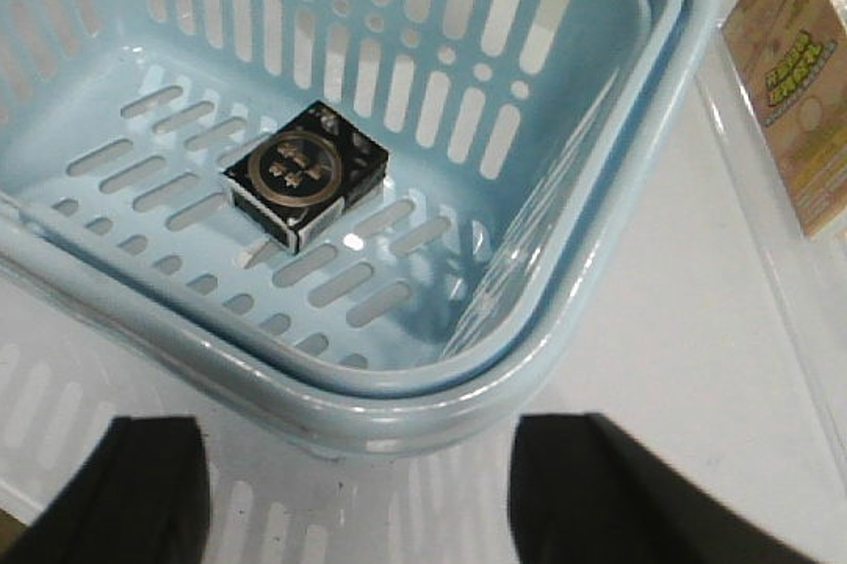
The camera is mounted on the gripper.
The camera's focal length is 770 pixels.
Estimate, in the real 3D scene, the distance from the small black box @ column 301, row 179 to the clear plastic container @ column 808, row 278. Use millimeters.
about 280mm

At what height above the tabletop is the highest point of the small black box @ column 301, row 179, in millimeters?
about 35mm

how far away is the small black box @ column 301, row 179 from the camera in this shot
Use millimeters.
about 398mm

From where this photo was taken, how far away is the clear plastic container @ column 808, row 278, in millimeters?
about 422mm

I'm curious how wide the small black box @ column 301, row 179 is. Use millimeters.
about 75mm

